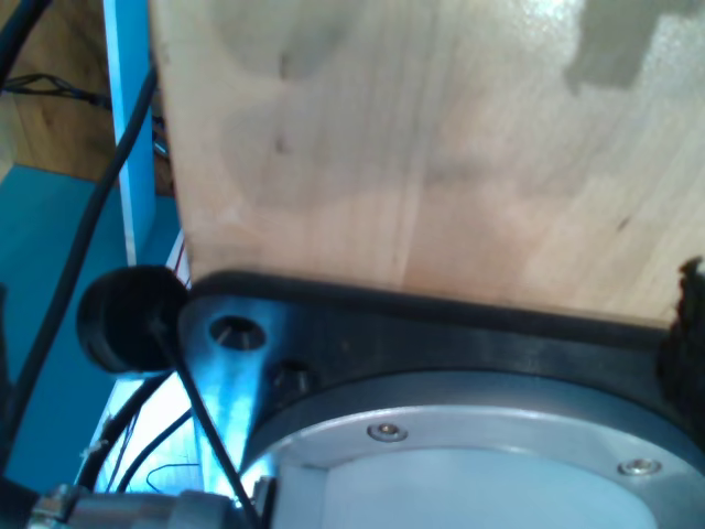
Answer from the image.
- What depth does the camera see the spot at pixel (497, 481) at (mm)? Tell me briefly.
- About 135 millimetres.
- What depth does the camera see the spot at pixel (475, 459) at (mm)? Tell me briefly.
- About 138 millimetres.
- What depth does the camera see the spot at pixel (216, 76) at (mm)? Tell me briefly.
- About 97 millimetres.
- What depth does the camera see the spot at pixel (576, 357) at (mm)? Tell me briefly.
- About 129 millimetres.
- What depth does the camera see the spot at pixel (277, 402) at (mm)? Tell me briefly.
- About 151 millimetres.
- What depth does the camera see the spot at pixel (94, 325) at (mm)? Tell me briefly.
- About 136 millimetres.
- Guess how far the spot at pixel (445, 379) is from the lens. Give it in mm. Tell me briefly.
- Maybe 134 millimetres.
